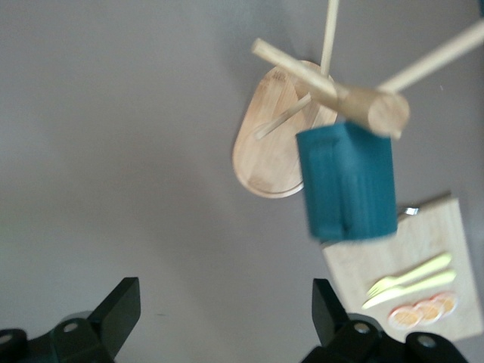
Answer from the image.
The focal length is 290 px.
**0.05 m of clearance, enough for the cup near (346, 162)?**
No

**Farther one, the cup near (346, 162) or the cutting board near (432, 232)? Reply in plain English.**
Out of the cup near (346, 162) and the cutting board near (432, 232), the one further from the camera is the cutting board.

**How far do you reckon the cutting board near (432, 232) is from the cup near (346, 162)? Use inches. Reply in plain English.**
From the cutting board near (432, 232) to the cup near (346, 162) it is 15.8 in.

